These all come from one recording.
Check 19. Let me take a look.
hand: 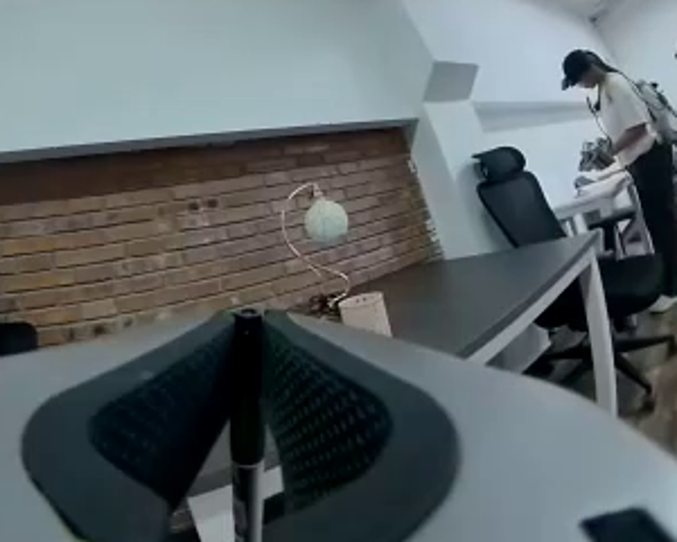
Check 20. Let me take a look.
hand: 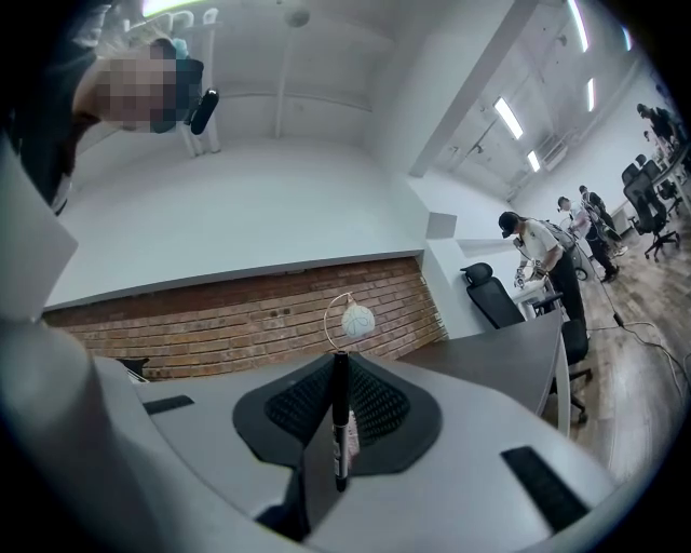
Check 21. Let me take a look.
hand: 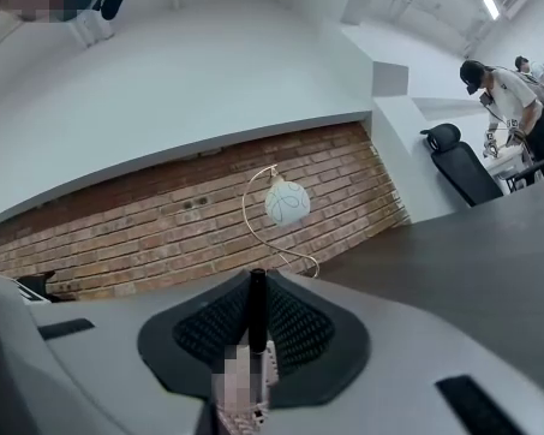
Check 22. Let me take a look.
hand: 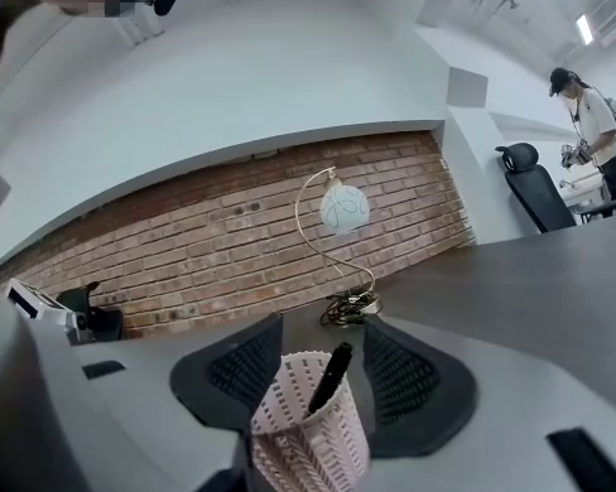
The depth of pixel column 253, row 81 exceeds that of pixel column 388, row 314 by 32.3 centimeters.
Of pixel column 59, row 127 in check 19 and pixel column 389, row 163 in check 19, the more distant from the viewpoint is pixel column 389, row 163 in check 19.
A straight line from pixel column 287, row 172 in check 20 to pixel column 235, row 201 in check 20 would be 54.0 centimeters long.
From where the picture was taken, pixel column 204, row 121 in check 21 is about 73.0 centimeters away.
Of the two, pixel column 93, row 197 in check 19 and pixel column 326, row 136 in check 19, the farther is pixel column 326, row 136 in check 19.
